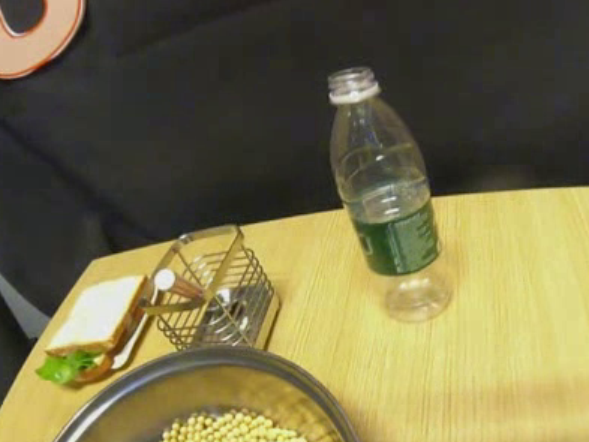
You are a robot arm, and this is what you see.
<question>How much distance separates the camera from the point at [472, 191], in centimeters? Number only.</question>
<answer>52.3</answer>
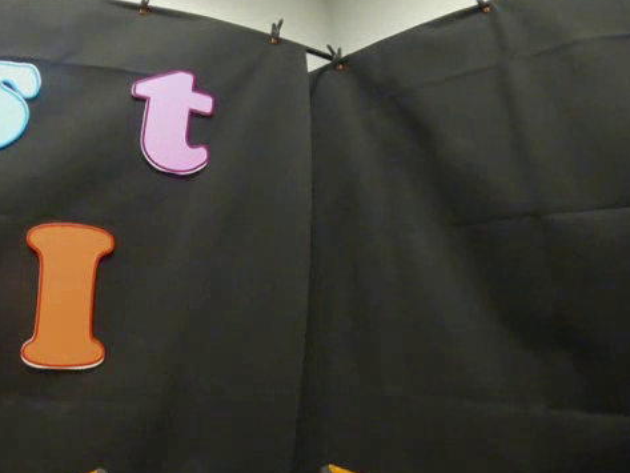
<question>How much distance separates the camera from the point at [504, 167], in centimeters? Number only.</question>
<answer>65.4</answer>
